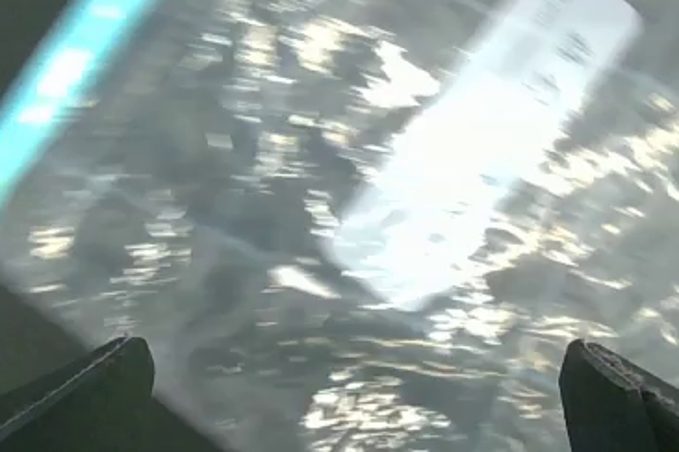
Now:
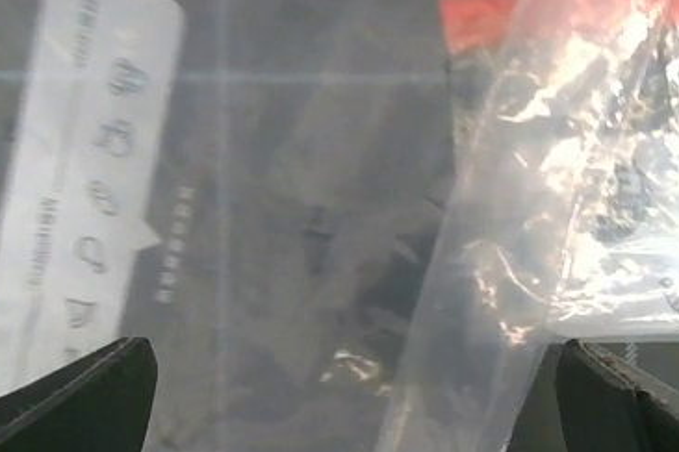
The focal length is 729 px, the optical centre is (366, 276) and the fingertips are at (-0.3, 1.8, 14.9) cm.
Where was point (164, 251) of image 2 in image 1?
[542, 188]
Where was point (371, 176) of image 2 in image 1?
out of view
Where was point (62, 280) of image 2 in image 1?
[453, 178]
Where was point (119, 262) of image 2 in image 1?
[506, 181]
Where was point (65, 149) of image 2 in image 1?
[501, 79]
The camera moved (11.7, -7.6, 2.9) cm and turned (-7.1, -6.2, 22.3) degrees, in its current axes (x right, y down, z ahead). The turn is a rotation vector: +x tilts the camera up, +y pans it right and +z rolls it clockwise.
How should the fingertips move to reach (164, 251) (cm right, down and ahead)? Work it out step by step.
Match in image 1: (542, 188)
Lens distortion: small
Corrected for the turn = (542, 188) rotated by (7.1, 6.2, -22.3) degrees = (564, 12)
Parallax in x = 564 - 164 = 400 px
Pixels from centre = 564 - 366 = 198 px
Depth = (focal length * move right - pixels from centre * move ahead) / parallax = (729 * 11.7 - 198 * 2.9) / 400 = (8529.3 - 574.2) / 400 = 7955.1 / 400 = 19.9 cm
Right of the camera = (x - centre x) * depth / focal length = (164 - 366) * 19.9 / 729 = -5.5 cm
Down from the camera = (y - centre y) * depth / focal length = (251 - 276) * 19.9 / 729 = -0.7 cm
From the fingertips = (right, down, depth) - fingertips = (-5.5, -0.7, 19.9) - (-0.3, 1.8, 14.9) = (-5.2, -2.5, 5.0) cm
Is that point where the fingertips would close? no
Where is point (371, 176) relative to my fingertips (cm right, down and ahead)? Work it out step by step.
Match in image 1: out of view, so can't triangulate
Depth ~ 18.8 cm
Right of the camera = (x - centre x) * depth / focal length = (371 - 366) * 18.8 / 729 = 0.1 cm
Down from the camera = (y - centre y) * depth / focal length = (176 - 276) * 18.8 / 729 = -2.6 cm
From the fingertips = (right, down, depth) - fingertips = (0.1, -2.6, 18.8) - (-0.3, 1.8, 14.9) = (0.4, -4.4, 3.9) cm
Is that point where the fingertips would close? no
